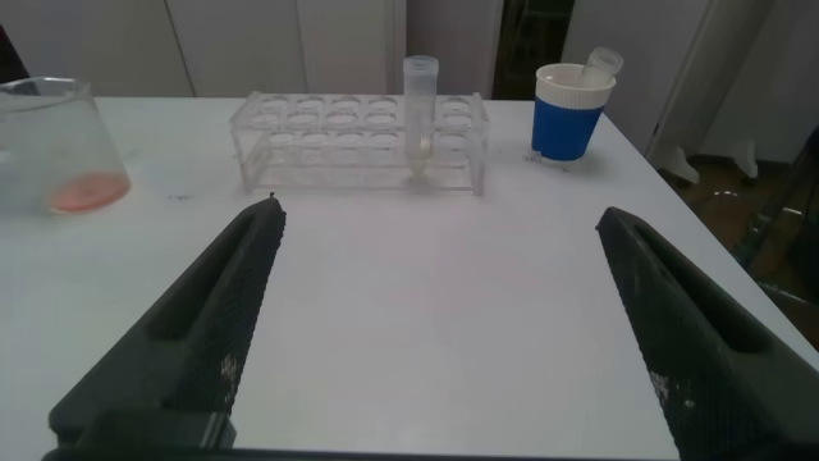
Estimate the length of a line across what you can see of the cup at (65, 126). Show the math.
True size ≈ 12.3 cm
Edge pixels: (65, 80), (65, 213)
Apparent size = 213 − 80 = 133 px
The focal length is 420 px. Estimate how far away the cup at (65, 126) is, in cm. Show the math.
Distance from the camera = focal length × true size ÷ apparent size = 420 × 12.3 ÷ 133 = 38.8 cm
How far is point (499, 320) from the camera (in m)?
0.294
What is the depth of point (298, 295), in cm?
31.3
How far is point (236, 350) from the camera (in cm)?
8.9
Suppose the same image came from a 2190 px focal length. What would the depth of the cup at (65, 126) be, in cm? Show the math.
Distance from the camera = focal length × true size ÷ apparent size = 2190 × 12.3 ÷ 133 = 202.5 cm
